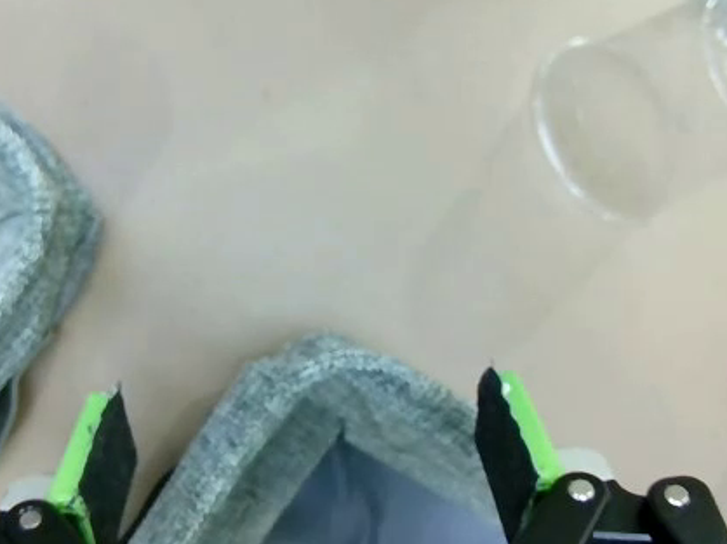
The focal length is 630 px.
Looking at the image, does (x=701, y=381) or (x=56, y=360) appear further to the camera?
(x=701, y=381)

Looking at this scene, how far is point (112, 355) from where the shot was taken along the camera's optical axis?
0.231 m

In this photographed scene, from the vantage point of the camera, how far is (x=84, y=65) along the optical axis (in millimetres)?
233

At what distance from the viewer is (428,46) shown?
27.2 centimetres

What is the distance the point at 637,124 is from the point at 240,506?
257 mm

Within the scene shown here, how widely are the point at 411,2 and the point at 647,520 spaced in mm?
243

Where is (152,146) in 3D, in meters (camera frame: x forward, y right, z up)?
(0.239, -0.083, 0.049)

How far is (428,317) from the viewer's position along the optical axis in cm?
26.5

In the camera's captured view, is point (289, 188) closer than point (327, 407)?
No

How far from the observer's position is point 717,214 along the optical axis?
12.31 inches

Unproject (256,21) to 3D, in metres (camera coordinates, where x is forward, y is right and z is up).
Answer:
(0.253, -0.044, 0.106)

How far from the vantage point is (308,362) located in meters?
0.185

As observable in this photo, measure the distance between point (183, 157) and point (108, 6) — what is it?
0.247ft

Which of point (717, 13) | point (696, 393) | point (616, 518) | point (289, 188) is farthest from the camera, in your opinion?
point (696, 393)

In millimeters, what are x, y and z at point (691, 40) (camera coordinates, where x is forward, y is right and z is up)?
(315, 191, 127)

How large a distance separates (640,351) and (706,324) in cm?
5.0

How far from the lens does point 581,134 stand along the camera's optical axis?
0.291m

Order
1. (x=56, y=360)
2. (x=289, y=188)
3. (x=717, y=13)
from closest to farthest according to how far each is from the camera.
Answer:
1. (x=717, y=13)
2. (x=56, y=360)
3. (x=289, y=188)

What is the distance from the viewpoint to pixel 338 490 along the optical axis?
242mm

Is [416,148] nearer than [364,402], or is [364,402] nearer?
[364,402]

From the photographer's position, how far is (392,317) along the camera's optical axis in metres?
0.261

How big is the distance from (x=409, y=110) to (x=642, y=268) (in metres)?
0.139
